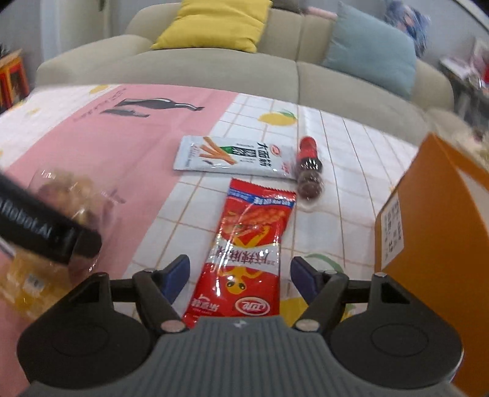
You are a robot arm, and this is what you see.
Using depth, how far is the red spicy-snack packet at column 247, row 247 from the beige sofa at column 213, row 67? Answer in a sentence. My estimate is 56.4 cm.
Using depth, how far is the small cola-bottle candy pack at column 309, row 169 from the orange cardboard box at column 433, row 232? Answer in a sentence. My estimate is 14.4 cm.
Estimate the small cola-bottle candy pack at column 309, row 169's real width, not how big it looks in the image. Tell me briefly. About 2.9 cm, judging by the image.
